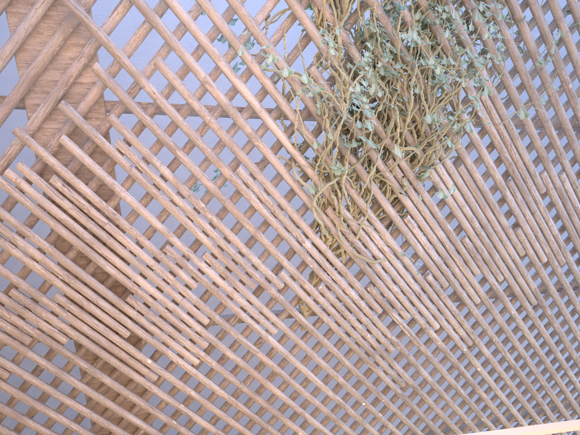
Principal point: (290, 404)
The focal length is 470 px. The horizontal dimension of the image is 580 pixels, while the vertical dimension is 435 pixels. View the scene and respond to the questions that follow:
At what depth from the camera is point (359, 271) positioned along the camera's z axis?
6.95 ft

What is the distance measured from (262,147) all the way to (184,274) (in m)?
0.55

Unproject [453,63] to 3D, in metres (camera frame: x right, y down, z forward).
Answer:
(0.60, -1.24, 1.69)

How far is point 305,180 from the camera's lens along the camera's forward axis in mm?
1878

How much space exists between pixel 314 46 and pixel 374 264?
180 centimetres

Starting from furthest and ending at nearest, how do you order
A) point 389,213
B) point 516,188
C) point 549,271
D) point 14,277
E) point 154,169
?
point 549,271 > point 154,169 > point 516,188 > point 389,213 > point 14,277

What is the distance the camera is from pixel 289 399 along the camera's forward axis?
7.13ft

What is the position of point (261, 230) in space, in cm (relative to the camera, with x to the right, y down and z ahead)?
(-12, -71, 189)

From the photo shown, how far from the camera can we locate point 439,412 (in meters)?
2.51

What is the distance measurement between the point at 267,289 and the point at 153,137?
1663 millimetres

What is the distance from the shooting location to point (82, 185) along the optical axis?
1579 mm

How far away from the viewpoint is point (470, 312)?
92.5 inches

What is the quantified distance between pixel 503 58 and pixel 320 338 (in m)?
1.32

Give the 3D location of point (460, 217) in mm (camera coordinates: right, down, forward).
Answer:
(769, -848, 2105)

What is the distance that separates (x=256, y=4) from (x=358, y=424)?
252cm

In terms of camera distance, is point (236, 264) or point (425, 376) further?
point (425, 376)

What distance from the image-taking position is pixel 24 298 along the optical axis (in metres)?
1.65

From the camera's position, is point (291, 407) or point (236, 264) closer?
point (236, 264)

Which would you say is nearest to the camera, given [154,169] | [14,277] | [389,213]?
[14,277]

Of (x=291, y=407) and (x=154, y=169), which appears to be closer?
(x=291, y=407)

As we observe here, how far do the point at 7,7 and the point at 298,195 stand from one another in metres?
1.06

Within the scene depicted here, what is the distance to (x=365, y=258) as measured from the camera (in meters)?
1.99

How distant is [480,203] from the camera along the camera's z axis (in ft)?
6.94
